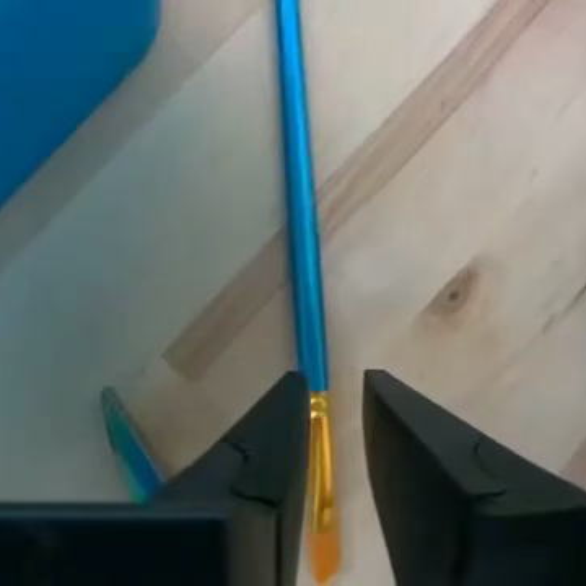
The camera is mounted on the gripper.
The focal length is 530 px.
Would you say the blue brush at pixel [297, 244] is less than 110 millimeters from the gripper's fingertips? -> Yes.
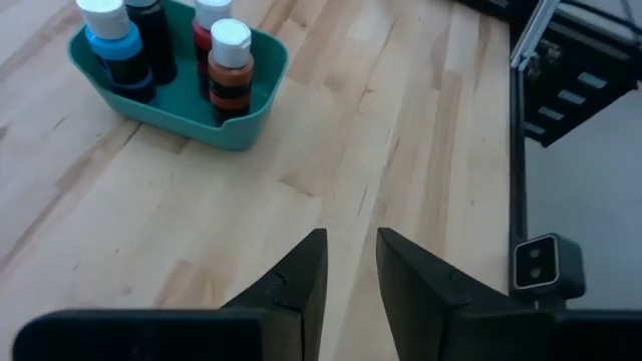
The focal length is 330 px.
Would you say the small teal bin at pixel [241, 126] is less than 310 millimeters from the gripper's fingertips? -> Yes.
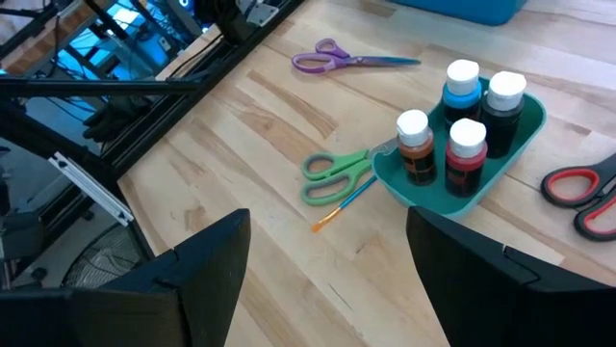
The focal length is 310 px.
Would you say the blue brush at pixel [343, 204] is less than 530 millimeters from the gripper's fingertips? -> Yes.
